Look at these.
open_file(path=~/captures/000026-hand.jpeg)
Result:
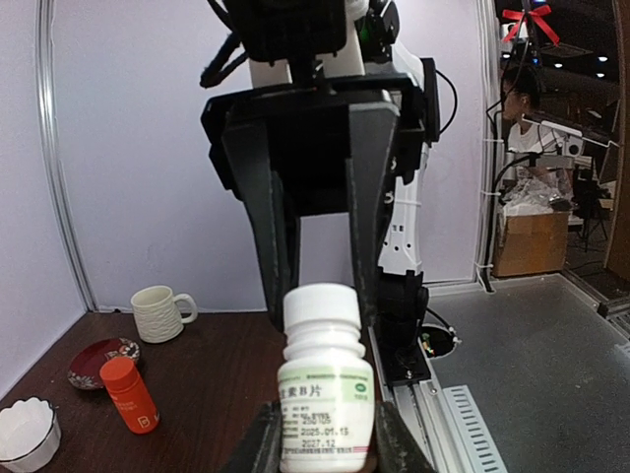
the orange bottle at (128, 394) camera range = 13.8 inches
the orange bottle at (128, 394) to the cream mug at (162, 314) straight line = 9.6 inches
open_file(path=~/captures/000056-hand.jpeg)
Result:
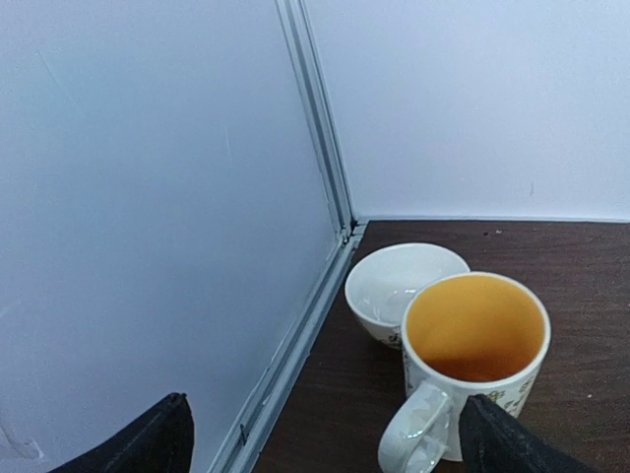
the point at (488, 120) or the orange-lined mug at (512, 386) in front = The orange-lined mug at (512, 386)
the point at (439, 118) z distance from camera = 16.9 inches
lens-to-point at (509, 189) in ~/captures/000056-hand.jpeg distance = 17.5 inches
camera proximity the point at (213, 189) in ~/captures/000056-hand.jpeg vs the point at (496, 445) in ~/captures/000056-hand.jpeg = The point at (496, 445) in ~/captures/000056-hand.jpeg
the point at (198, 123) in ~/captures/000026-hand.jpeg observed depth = 24.6 inches
